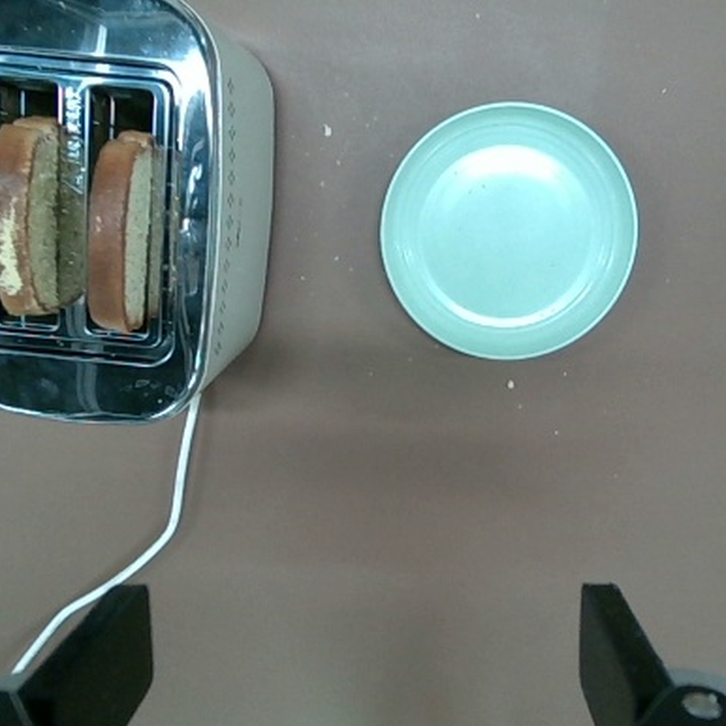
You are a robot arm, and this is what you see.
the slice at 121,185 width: 3.2 centimetres
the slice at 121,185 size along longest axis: 10.4 centimetres
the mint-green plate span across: 19.7 centimetres
